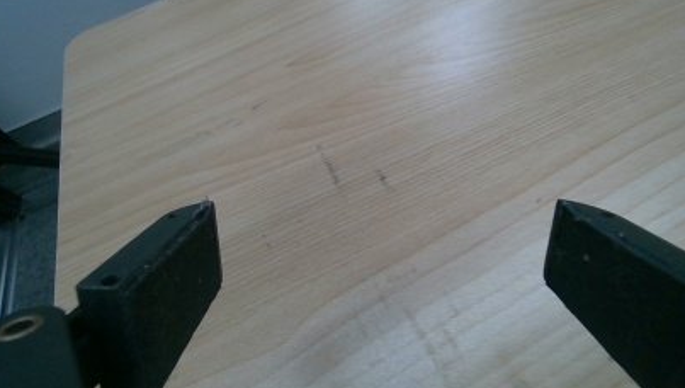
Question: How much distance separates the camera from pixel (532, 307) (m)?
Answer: 0.137 meters.

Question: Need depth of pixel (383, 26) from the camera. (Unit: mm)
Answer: 258 millimeters.

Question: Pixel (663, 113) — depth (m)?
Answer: 0.175 meters.

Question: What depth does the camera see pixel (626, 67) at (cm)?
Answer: 19.5 centimeters.

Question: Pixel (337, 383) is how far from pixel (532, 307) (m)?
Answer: 0.078 meters.

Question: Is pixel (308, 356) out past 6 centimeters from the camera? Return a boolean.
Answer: True

